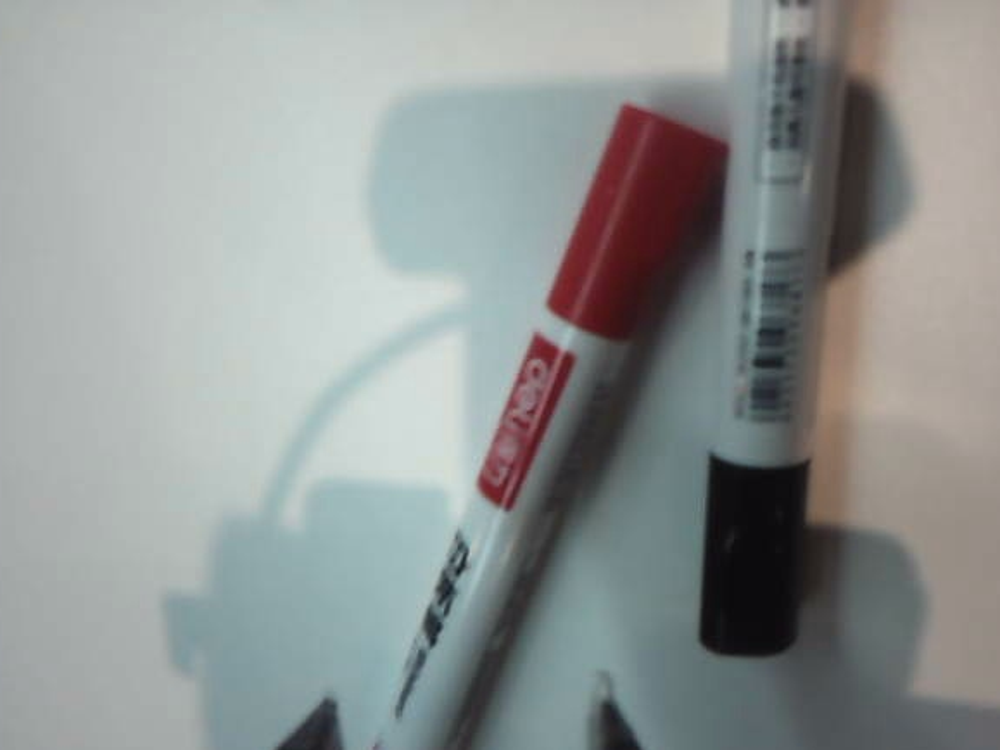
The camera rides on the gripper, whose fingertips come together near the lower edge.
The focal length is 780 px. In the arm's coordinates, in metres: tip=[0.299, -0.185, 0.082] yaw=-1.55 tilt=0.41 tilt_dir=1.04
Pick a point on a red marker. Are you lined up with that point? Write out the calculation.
Red marker: at (544, 434)
Spot straight below the gripper: (589, 552)
Gap right in the picture ~ -0.003 m
Gap up in the picture ~ 0.026 m
Picture right, in the arm's axes = (cos(yaw), sin(yaw)) = (cos(-1.55), sin(-1.55)) = (0.021, -1.000)
Picture up, in the arm's axes = (-sin(yaw), cos(yaw)) = (1.000, 0.021)
Move = gap right * picture right + gap up * picture up = -0.003 * (0.021, -1.000) + 0.026 * (1.000, 0.021) = (0.026, 0.004) m
Goal = tip + move = (0.299, -0.185) + (0.026, 0.004) = (0.325, -0.181) m
Length of the move = sqrt(0.026**2 + 0.004**2) = 0.026 m
Lined up (within 0.02 m)? 0.026 >= 0.02, so no
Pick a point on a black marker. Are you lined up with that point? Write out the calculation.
Black marker: at (760, 346)
Spot straight below the gripper: (589, 552)
Gap right in the picture ~ 0.027 m
Gap up in the picture ~ 0.042 m
Picture right, in the arm's axes = (cos(yaw), sin(yaw)) = (cos(-1.55), sin(-1.55)) = (0.021, -1.000)
Picture up, in the arm's axes = (-sin(yaw), cos(yaw)) = (1.000, 0.021)
Move = gap right * picture right + gap up * picture up = 0.027 * (0.021, -1.000) + 0.042 * (1.000, 0.021) = (0.043, -0.026) m
Goal = tip + move = (0.299, -0.185) + (0.043, -0.026) = (0.342, -0.211) m
Length of the move = sqrt(0.043**2 + (-0.026)**2) = 0.050 m
Lined up (within 0.02 m)? 0.050 >= 0.02, so no
